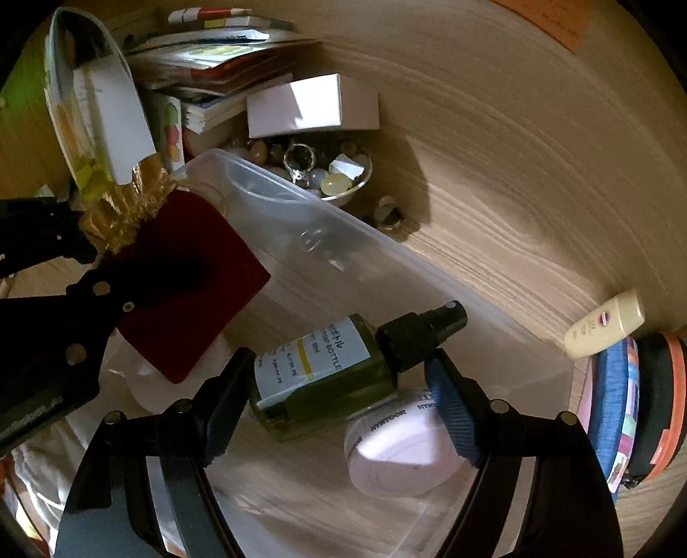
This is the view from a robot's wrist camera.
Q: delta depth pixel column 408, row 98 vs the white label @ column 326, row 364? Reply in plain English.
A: The range offset of pixel column 408, row 98 beyond the white label @ column 326, row 364 is 2.8 inches.
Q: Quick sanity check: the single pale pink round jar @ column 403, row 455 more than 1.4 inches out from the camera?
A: Yes.
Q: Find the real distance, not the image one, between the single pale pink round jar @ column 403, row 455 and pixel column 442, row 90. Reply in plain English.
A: The 3D distance between the single pale pink round jar @ column 403, row 455 and pixel column 442, row 90 comes to 8.7 inches.
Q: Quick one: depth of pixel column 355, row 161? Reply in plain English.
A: From the viewpoint of this photo, pixel column 355, row 161 is 6.9 inches away.
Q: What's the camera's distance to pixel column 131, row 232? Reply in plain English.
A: Along the camera's viewing axis, pixel column 131, row 232 is 2.8 inches out.
